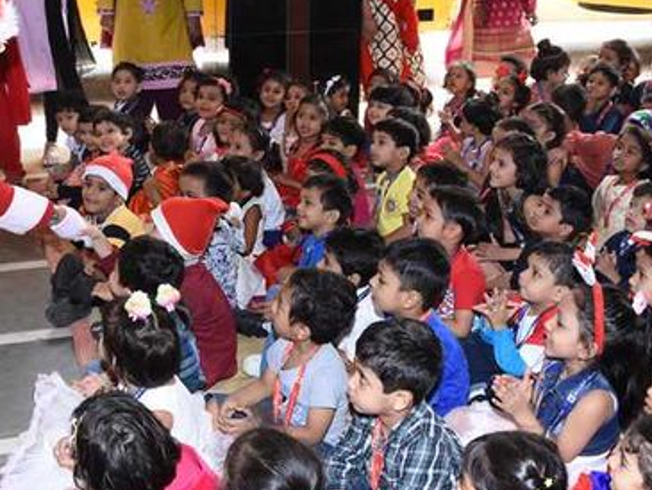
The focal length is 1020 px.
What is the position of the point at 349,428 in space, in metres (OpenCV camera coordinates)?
(0.06, 0.48, 2.66)

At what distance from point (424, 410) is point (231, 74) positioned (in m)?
4.28

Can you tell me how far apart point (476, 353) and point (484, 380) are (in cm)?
10

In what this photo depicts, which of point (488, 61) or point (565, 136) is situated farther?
point (488, 61)

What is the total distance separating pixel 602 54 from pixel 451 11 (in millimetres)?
3091

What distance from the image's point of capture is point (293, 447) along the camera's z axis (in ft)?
6.68

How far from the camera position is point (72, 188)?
15.9ft

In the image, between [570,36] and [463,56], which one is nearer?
[463,56]

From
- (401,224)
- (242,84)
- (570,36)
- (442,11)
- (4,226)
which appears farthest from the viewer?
(570,36)

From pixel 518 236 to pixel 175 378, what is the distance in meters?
2.12

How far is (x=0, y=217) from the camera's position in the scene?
131 inches

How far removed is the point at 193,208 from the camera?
357cm

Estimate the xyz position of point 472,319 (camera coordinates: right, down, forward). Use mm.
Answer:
(499, 253, 3500)

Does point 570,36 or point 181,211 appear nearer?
point 181,211

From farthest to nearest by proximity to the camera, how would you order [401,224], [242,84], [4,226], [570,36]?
[570,36] > [242,84] > [401,224] > [4,226]

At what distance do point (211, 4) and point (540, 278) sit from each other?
407cm

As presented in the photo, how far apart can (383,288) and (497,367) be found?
637mm

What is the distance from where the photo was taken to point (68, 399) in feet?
10.1

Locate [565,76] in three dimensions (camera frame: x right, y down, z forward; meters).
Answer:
(1.42, -1.00, 6.07)

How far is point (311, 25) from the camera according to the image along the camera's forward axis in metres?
6.45

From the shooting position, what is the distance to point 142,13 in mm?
6065

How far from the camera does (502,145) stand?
4.25m

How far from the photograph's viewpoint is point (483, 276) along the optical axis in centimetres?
361
